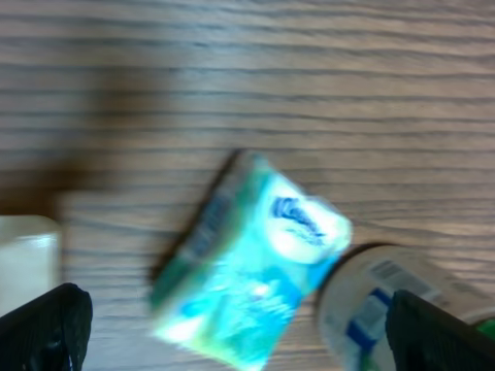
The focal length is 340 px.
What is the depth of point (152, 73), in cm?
12.3
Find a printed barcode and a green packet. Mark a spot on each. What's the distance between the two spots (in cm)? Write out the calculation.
Printed barcode: at (390, 273), depth ≈ 15.2 cm
Green packet: at (263, 246), depth ≈ 11.8 cm
Offset across the image ≈ 6.3 cm
Depth offset = 15.2 - 11.8 = 3.4 cm
Total distance = √(offset across the image² + depth offset²) = √(6.3² + 3.4²) = 7.2 cm
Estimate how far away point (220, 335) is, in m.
0.123
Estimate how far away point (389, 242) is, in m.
0.173
